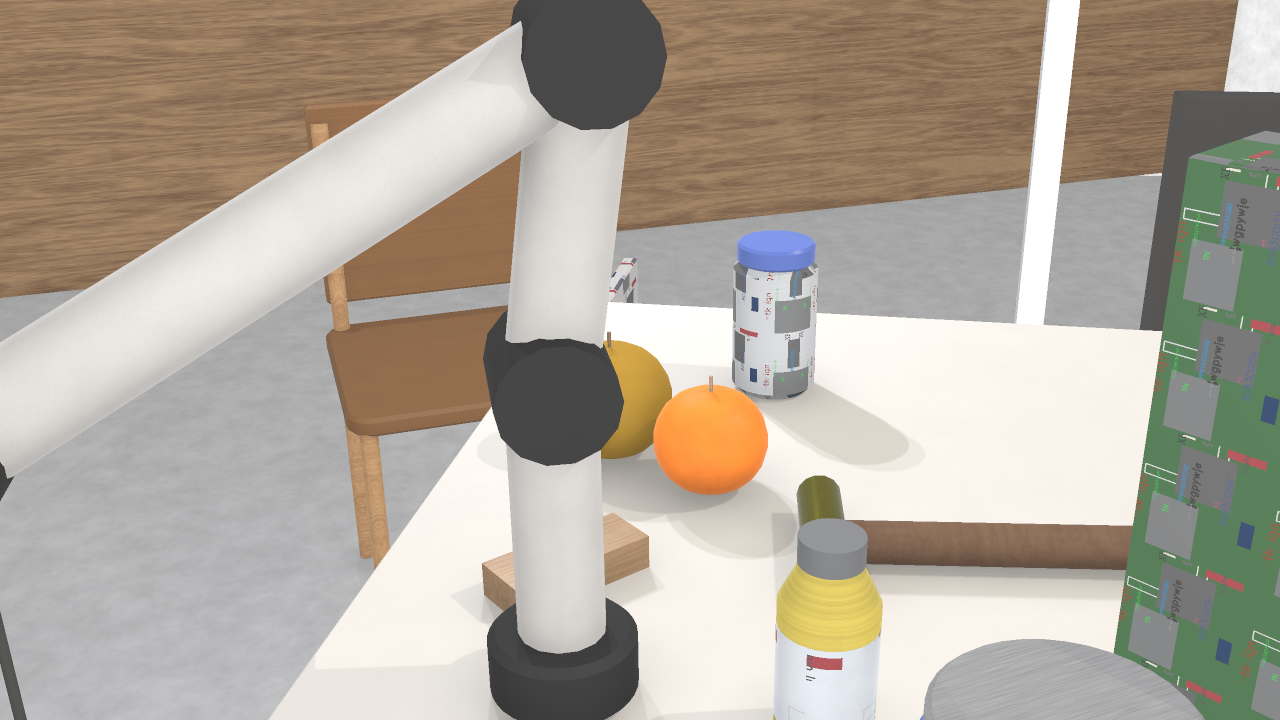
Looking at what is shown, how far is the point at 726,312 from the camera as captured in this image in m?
1.113

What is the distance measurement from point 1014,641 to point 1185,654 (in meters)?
0.125

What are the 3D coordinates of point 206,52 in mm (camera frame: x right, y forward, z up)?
(-1257, 3723, 892)

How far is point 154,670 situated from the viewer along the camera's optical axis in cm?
210.2

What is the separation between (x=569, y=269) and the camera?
530 mm

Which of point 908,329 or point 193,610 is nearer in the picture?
point 908,329

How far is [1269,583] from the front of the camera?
462 millimetres

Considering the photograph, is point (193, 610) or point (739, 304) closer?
point (739, 304)

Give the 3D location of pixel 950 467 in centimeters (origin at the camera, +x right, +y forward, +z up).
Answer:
(20.4, 84.2, -7.0)

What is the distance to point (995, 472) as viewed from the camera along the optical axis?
0.834 m

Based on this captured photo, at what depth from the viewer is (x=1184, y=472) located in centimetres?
47.6

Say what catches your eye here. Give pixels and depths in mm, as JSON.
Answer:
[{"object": "jar", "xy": [774, 314], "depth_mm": 912}]

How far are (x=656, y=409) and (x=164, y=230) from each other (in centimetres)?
339.2

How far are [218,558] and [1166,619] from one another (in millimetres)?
2185

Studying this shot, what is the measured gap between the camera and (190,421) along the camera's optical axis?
117.51 inches

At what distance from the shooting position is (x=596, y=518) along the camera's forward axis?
1.925 feet

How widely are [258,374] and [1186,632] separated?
298.3 cm

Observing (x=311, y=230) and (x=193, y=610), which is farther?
(x=193, y=610)
